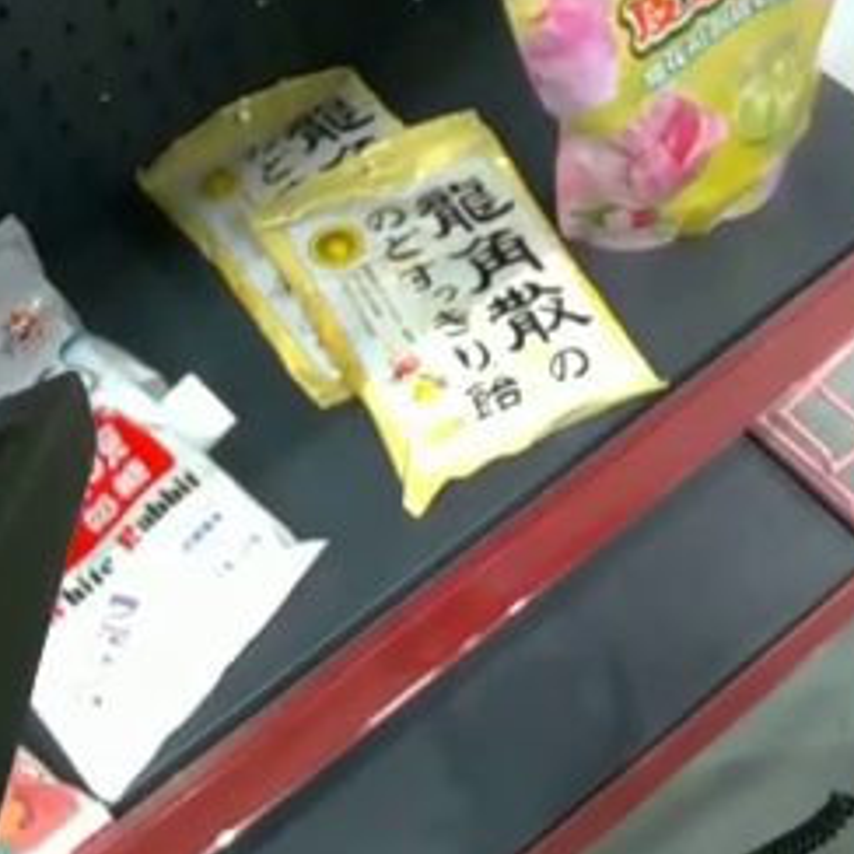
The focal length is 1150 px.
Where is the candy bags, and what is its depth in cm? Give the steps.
Pixel: (456, 295)
Edges: (333, 359), (557, 235)
Size in pixels = sqrt((557 - 333)**2 + (359 - 235)**2) = 256 px
True size ~ 12.4 cm
Depth = focal length * true size / size in pixels = 1150 * 12.4 / 256 = 55.7 cm
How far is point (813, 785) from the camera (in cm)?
92.5
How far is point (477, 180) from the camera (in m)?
0.574
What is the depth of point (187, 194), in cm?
59.2
